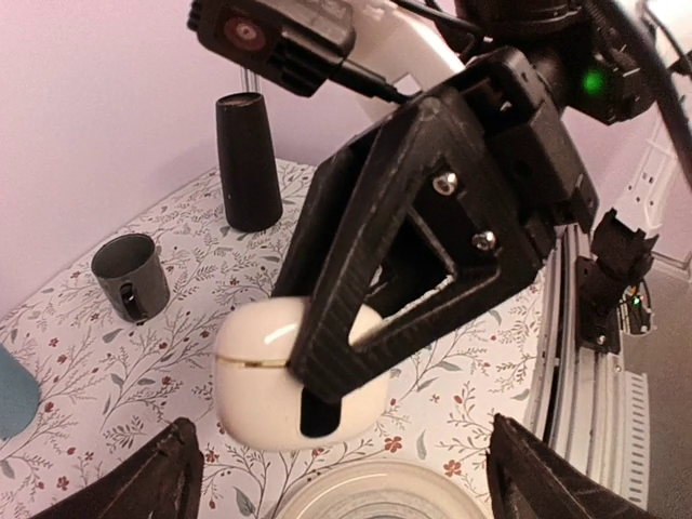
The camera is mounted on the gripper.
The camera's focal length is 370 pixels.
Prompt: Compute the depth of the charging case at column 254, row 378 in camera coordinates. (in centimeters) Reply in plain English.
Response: I'd estimate 8.7 cm.

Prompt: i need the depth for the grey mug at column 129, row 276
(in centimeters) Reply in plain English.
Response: It's 38.0 cm away.

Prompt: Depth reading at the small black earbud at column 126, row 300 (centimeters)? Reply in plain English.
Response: I'd need a view that shows the small black earbud, and this one doesn't.

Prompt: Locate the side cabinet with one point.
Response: I'd need a view that shows the side cabinet, and this one doesn't.

